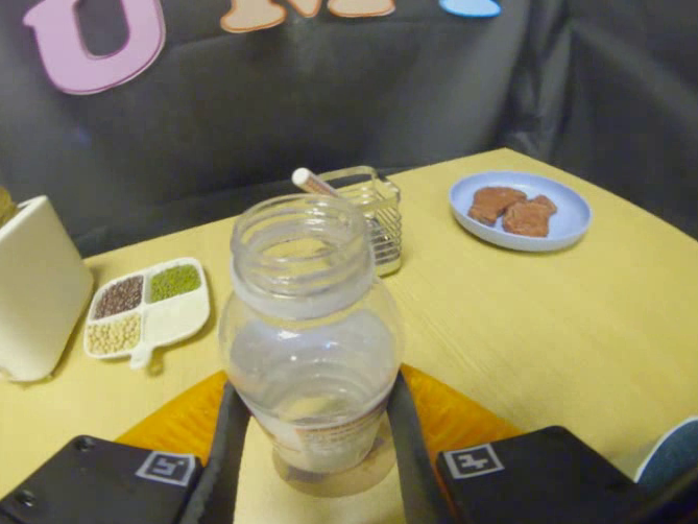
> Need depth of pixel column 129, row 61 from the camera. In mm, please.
376 millimeters
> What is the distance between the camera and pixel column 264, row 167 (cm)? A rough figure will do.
58 centimeters
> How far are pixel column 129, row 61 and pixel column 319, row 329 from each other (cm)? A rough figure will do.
59 centimeters
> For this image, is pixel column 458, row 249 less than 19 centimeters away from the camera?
No
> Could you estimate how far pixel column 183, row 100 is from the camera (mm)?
457 millimeters
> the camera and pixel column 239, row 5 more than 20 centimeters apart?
Yes
